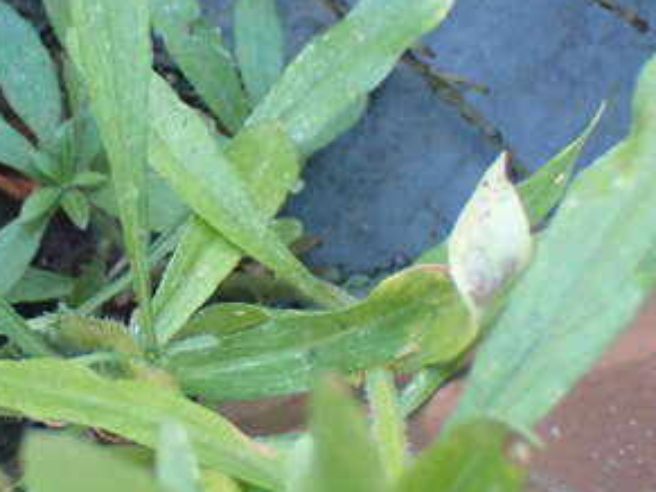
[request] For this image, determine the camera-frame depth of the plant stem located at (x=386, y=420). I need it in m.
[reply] 0.337 meters
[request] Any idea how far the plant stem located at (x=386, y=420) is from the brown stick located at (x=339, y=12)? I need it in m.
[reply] 0.202 meters
